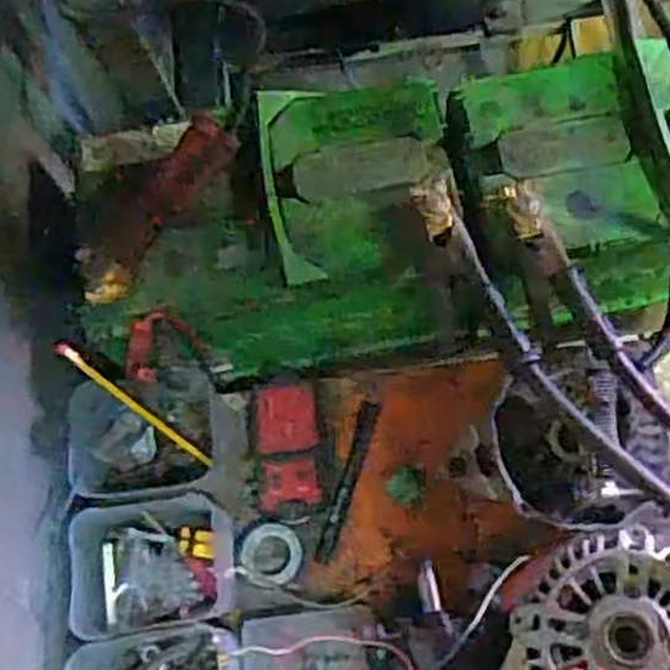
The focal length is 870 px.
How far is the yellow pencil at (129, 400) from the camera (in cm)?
65.9
